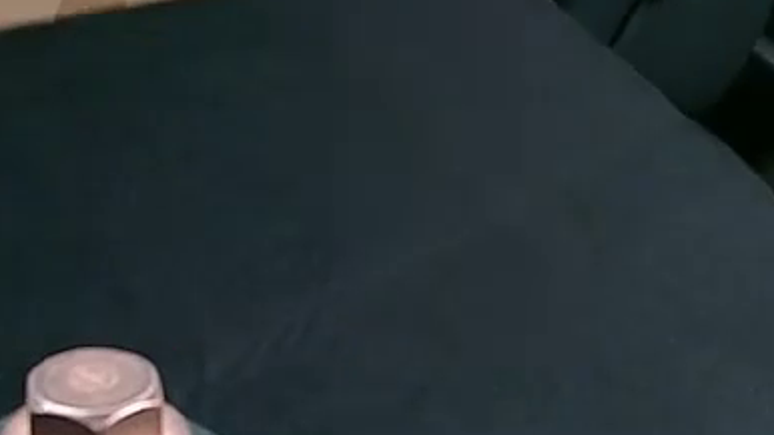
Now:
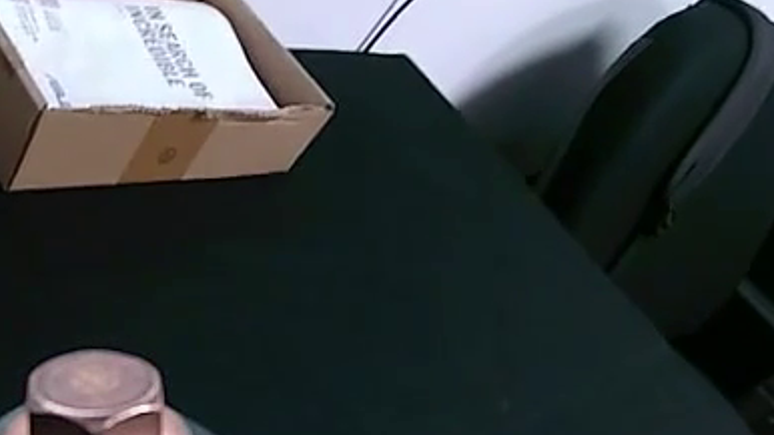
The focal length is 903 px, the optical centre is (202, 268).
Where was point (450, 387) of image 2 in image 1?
[435, 184]
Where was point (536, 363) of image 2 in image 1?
[528, 148]
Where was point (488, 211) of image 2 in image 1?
out of view
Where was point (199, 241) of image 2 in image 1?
[152, 68]
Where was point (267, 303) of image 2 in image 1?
[232, 123]
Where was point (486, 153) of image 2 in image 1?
out of view
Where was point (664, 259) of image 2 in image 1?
[670, 26]
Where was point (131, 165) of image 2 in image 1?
out of view
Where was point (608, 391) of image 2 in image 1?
[608, 166]
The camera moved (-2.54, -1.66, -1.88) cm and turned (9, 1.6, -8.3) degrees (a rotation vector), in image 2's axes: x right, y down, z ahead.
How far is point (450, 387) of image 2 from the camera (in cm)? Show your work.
Same point in image 1: (435, 184)
Lens distortion: small
Without the rotation = (435, 184) rotated by (-9, -1.6, 8.3) degrees = (408, 358)
Disparity in x = 408 - 450 = -42 px
Pixels from centre = 408 - 202 = 206 px
Depth = (focal length * move right - pixels from centre * move ahead) / disparity = (903 * (-2.54) - 206 * (-1.88)) / (-42) = (-2293.62 - (-387.28)) / (-42) = -1906.34 / (-42) = 45.4 cm
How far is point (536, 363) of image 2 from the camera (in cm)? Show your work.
Same point in image 1: (528, 148)
Lens distortion: small
Without the rotation = (528, 148) rotated by (-9, -1.6, 8.3) degrees = (502, 336)
Disparity in x = 502 - 536 = -34 px
Pixels from centre = 502 - 202 = 300 px
Depth = (focal length * move right - pixels from centre * move ahead) / disparity = (903 * (-2.54) - 300 * (-1.88)) / (-34) = (-2293.62 - (-564)) / (-34) = -1729.62 / (-34) = 50.9 cm
